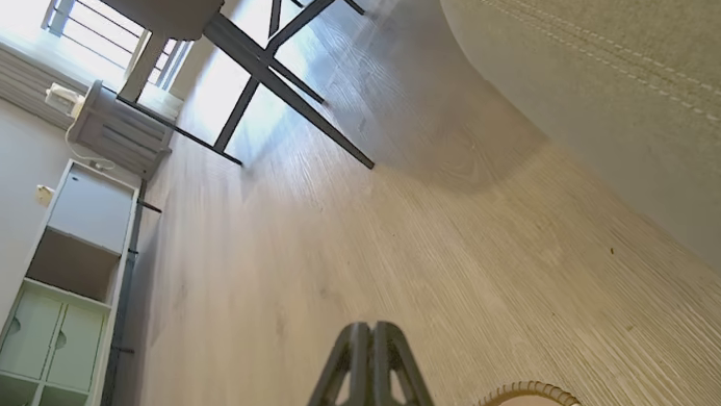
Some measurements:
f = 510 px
Q1. Please compute the straight-line distance between the point at 417,105 and the point at 591,230. In cm, please. A rough figure will do.
A1. The distance is about 55 cm.

Q2. I want to know how far the point at 252,302 is from the camera. In cm, please. A rough figure will do.
A2. The point at 252,302 sits about 134 cm away.

Q3. Distance from the point at 439,135 to the point at 129,289? In cm, please. A rough figure will do.
A3. 239 cm

Q4. Need depth of the point at 707,112 from the camera. In cm, please. A rough figure will do.
A4. Close to 22 cm.

Q5. Depth of the point at 555,376 from the viewer? In cm, please. A rough figure will do.
A5. 55 cm, roughly.

